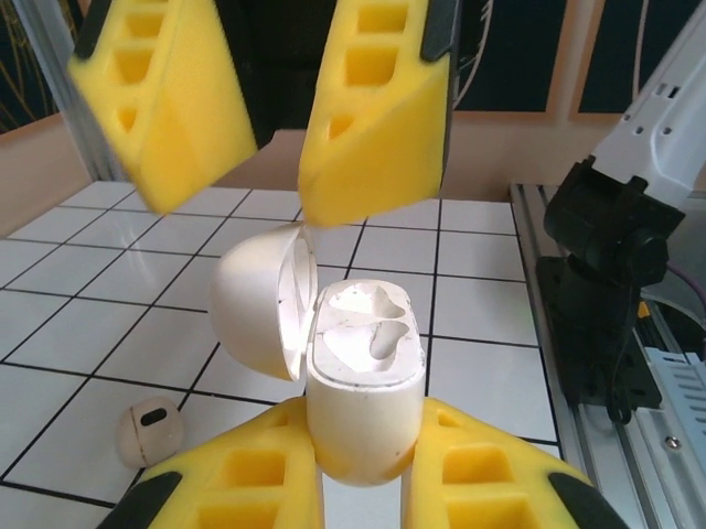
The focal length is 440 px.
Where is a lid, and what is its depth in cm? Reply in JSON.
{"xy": [263, 281], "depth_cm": 7.4}
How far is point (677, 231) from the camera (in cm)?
57.3
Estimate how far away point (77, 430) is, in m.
0.348
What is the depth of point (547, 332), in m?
0.414
